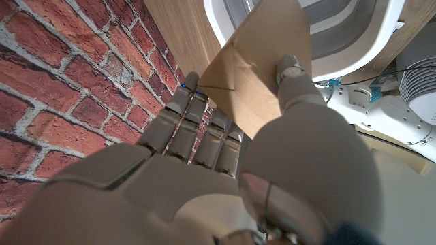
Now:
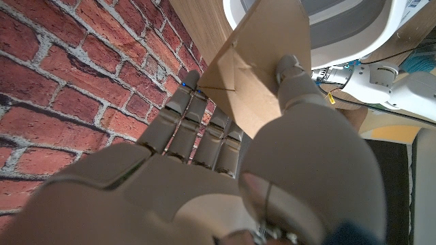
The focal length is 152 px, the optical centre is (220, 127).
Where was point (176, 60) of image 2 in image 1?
[147, 65]
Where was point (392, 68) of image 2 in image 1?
[367, 91]
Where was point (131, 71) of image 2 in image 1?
[85, 68]
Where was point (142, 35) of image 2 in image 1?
[105, 29]
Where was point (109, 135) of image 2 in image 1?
[40, 148]
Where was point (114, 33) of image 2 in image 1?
[63, 19]
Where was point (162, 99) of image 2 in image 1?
[126, 106]
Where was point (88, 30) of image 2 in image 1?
[21, 7]
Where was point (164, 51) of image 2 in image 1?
[132, 52]
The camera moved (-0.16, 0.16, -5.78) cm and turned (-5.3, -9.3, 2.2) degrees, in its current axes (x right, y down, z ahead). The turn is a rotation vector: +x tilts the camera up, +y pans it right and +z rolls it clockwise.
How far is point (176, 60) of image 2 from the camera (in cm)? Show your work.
In image 1: (147, 65)
Lens distortion: small, but non-square pixels can throw off triangulation
Estimated depth ≈ 61.7 cm
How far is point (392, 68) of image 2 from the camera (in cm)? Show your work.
In image 1: (367, 91)
Lens distortion: small
Corrected for the turn = (367, 91) rotated by (5.3, 9.3, -2.2) degrees = (428, 59)
Disparity in x = 428 - 392 = 36 px
Pixels from centre = 428 - 220 = 208 px
Depth = (focal length · move right - pixels from centre · move ahead) / disparity = (152 · (-0.16) - 208 · (-5.78)) / 36 = (-24.32 - (-1202.24)) / 36 = 1177.92 / 36 = 32.7 cm
